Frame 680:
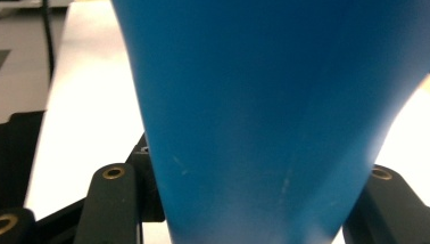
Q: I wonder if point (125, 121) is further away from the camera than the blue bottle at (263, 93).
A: yes
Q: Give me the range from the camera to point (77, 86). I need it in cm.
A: 30.0cm
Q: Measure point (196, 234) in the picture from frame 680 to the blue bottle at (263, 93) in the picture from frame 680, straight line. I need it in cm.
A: 5.0cm
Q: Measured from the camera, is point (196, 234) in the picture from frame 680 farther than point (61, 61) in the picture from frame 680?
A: no
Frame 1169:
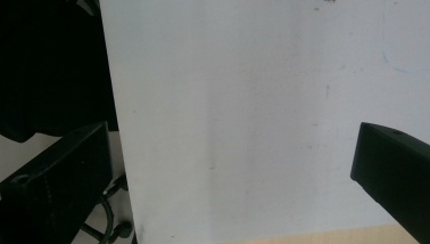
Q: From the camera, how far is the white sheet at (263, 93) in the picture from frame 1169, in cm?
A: 27.6cm
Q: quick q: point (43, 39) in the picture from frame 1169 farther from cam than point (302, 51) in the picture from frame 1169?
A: yes
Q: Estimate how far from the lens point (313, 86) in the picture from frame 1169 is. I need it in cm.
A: 27.9cm
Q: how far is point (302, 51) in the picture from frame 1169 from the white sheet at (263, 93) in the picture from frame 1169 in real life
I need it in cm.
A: 6.2cm
